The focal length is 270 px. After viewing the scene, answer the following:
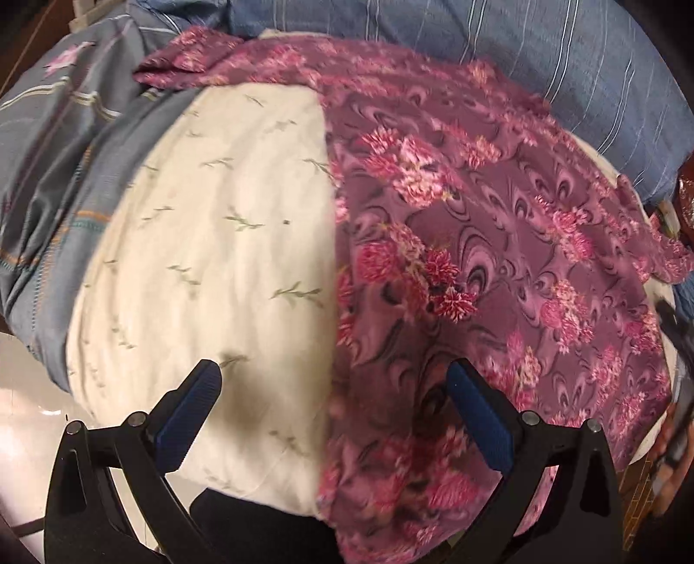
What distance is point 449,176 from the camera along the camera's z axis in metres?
0.143

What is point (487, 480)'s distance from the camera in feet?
0.310

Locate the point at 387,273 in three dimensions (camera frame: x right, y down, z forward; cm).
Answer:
(2.3, -0.6, 11.9)

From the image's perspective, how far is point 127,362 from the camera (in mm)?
116

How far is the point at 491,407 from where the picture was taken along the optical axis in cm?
7.1

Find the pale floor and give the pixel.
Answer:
(31, 412)

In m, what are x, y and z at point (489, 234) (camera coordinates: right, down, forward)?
(0.089, -0.030, 0.134)

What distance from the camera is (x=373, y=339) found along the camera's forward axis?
0.362 ft

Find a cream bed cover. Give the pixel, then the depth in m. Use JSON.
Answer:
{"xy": [217, 226], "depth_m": 0.136}

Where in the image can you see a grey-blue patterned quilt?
(57, 174)

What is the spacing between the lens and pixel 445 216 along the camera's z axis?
132mm

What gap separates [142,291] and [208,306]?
4.8 cm

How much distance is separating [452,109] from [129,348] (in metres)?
0.296

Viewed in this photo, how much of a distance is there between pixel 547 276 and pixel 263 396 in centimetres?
18.5

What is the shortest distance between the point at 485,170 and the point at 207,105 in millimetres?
230

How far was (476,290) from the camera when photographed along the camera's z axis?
0.124 m

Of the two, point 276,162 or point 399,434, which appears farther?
point 276,162

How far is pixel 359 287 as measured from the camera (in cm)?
11.8
